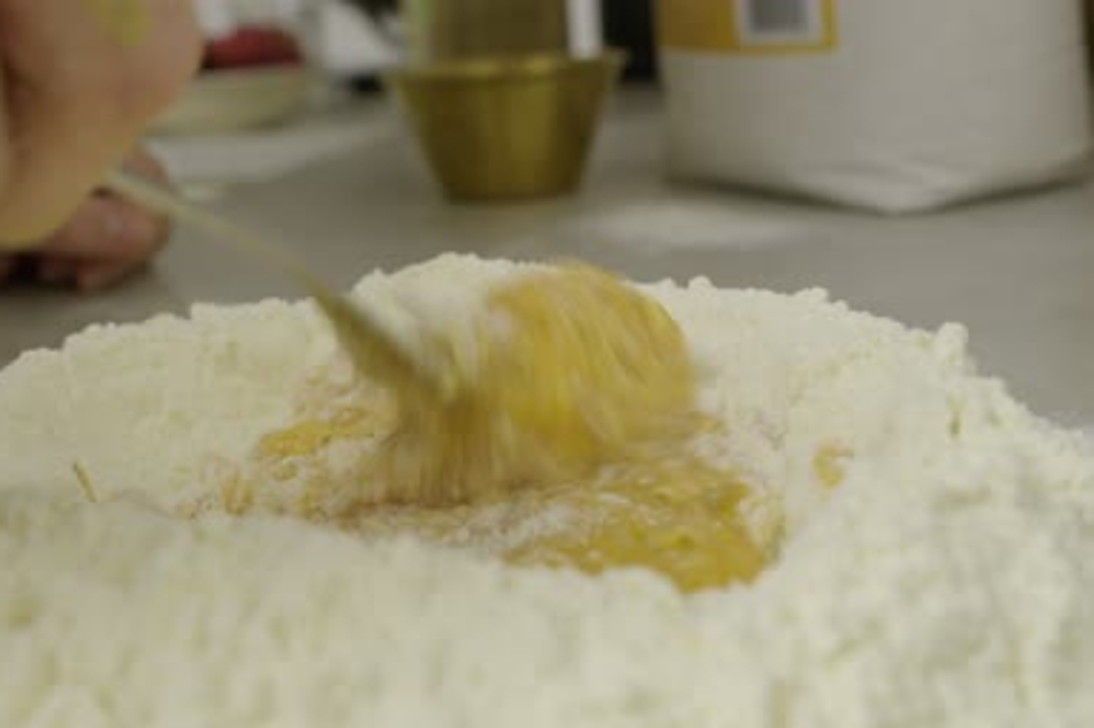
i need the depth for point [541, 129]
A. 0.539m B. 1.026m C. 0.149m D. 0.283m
B

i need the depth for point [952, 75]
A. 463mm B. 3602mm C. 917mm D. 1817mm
C

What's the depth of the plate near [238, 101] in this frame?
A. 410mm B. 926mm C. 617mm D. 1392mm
D

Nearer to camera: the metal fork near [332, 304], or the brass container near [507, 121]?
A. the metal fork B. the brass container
A

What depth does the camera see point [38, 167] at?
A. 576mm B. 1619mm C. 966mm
A

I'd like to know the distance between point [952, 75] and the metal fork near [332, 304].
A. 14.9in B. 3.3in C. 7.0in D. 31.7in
A

